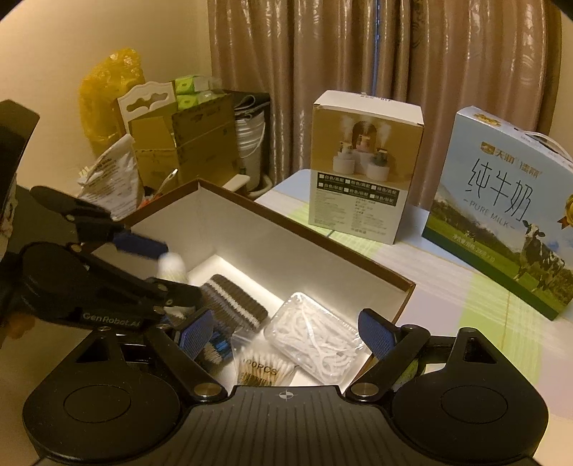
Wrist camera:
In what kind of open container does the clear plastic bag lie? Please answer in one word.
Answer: Box
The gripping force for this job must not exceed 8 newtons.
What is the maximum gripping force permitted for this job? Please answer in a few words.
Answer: 8 newtons
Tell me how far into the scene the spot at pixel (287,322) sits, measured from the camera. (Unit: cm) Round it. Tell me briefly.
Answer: About 24cm.
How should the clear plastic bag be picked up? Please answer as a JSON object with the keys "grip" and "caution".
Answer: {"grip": "pinch a loose fold of the plastic gently", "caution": "avoid tearing the bag or catching neighbouring items"}
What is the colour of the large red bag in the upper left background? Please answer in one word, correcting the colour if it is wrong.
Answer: Yellow
